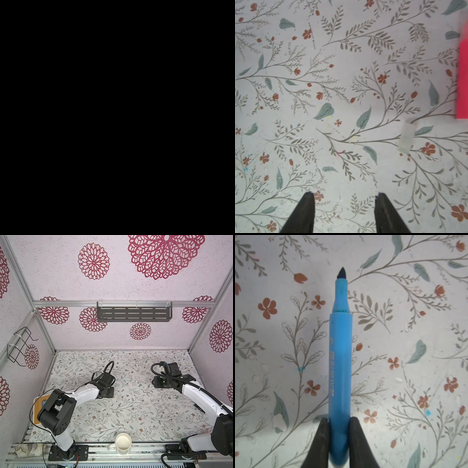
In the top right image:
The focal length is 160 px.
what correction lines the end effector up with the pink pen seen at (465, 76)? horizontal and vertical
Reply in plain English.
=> Along its own axes, the gripper should go toward the pink pen seen at (465, 76) by 149 millimeters right and 36 millimeters up.
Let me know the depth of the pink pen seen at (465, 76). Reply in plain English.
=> From the viewpoint of this photo, the pink pen seen at (465, 76) is 193 millimeters away.
